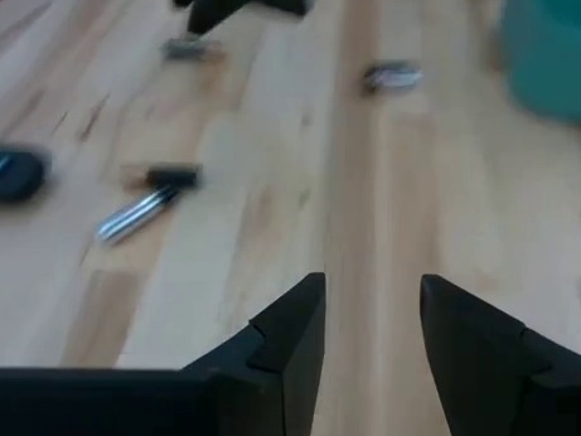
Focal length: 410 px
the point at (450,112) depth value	350 mm
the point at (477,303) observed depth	81 mm
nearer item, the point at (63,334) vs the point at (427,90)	the point at (63,334)
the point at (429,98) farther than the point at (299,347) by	294 mm
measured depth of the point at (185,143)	316 mm
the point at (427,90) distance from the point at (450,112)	35 mm
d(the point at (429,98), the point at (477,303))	320 mm
